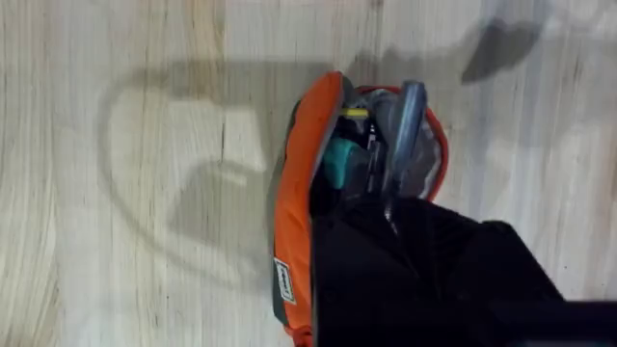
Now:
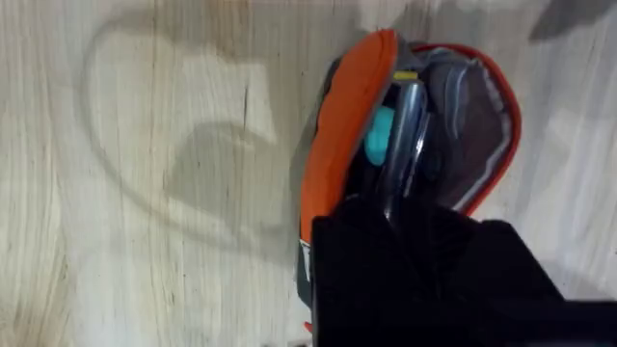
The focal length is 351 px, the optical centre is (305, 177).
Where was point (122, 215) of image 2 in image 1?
[112, 240]
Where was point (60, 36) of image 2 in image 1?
[65, 86]
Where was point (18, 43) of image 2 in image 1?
[29, 93]
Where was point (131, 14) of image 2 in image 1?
[126, 68]
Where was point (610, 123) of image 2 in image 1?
[541, 150]
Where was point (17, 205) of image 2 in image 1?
[16, 233]
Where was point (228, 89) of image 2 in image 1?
[207, 127]
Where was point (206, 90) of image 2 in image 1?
[189, 128]
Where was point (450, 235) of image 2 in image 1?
on the gripper
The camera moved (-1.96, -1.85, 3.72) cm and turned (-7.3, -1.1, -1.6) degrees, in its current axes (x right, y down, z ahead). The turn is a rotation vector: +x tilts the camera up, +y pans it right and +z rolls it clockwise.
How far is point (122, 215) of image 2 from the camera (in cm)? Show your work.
Same point in image 1: (112, 240)
Lens distortion: small
Without the rotation = (112, 240) rotated by (7.3, 1.1, 1.6) degrees = (122, 189)
Parallax in y = 189 - 215 = -26 px
Pixels from centre = 189 - 177 = 12 px
Depth = (focal length * move down - pixels from centre * move ahead) / parallax = (351 * (-1.85) - 12 * 3.72) / (-26) = (-649.35 - 44.64) / (-26) = -693.99 / (-26) = 26.7 cm
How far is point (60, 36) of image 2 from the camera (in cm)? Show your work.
Same point in image 1: (65, 86)
Lens distortion: small
Without the rotation = (65, 86) rotated by (7.3, 1.1, 1.6) degrees = (68, 31)
Parallax in x = 68 - 60 = 8 px, too small to triangulate
Estimated depth ≈ 23.9 cm
